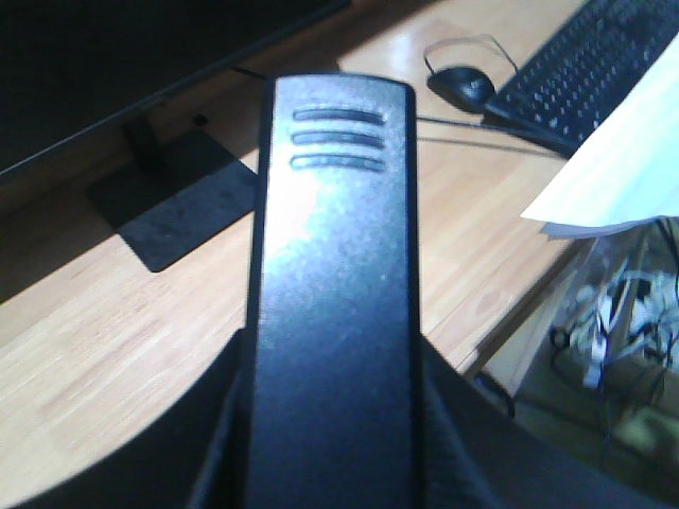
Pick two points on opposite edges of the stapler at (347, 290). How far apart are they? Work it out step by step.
Physical span ≈ 3.1 cm
Opposite edges: (248, 292), (418, 290)
Span in the image = √((418 - 248)² + (292 - 290)²) = 170 px
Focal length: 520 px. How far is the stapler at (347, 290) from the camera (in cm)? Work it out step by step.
Distance = focal length · physical span / span in the image = 520 · 3.1 / 170 = 9.5 cm
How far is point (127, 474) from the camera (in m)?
0.07
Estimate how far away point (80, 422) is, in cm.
48.0
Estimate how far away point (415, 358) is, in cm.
8.9
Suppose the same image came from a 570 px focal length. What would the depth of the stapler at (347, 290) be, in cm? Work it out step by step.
Distance = focal length · physical span / span in the image = 570 · 3.1 / 170 = 10.4 cm
